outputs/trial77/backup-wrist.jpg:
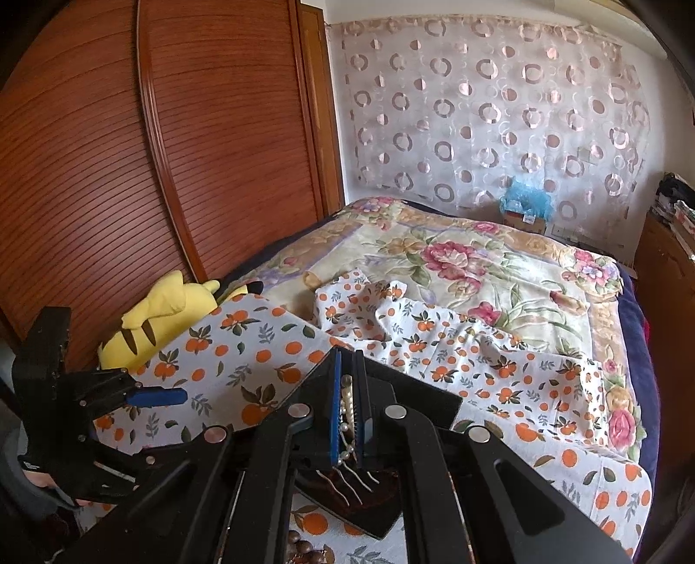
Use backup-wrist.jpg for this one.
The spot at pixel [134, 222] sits 615 millimetres from the camera.
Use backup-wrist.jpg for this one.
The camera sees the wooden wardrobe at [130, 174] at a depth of 549 millimetres.
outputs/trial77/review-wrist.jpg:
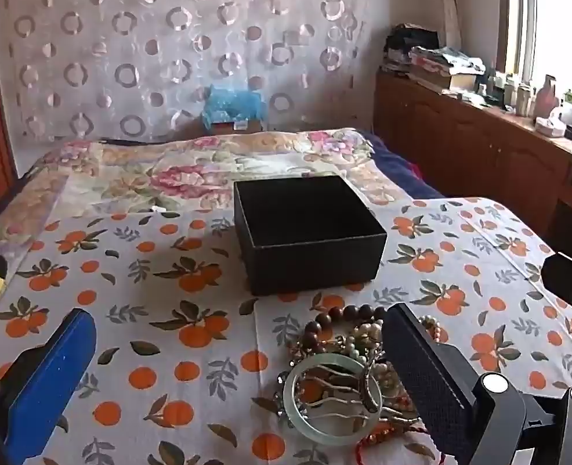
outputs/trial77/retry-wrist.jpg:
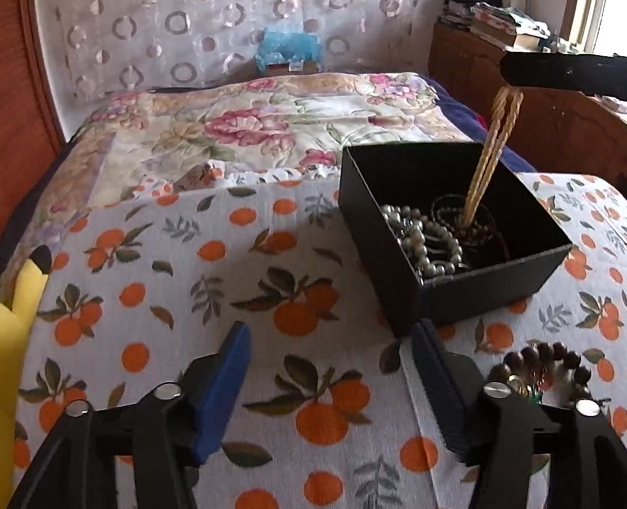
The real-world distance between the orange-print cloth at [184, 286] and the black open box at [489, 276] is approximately 188 millimetres.
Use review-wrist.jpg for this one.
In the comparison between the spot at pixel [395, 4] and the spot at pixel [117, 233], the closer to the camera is the spot at pixel [117, 233].
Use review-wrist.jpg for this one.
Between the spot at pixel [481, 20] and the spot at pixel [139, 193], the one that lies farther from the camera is the spot at pixel [481, 20].
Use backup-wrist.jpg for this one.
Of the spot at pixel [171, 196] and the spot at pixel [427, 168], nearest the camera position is the spot at pixel [171, 196].
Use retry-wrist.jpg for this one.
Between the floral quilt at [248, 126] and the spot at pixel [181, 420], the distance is 999 millimetres.
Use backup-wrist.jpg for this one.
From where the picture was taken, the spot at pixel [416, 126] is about 1584 millimetres away.
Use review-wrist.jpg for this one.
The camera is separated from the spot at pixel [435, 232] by 434 millimetres.
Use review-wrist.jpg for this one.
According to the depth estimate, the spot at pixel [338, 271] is 330 millimetres from the camera.
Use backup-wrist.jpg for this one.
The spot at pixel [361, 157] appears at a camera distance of 1974 millimetres.
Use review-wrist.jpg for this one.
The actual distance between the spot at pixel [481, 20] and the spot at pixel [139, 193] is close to 2079 millimetres.
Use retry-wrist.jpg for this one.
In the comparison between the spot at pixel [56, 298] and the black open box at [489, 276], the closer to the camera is the black open box at [489, 276].
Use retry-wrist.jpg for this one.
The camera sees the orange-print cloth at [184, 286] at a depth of 211 millimetres.
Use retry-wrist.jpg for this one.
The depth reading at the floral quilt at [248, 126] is 953 millimetres.
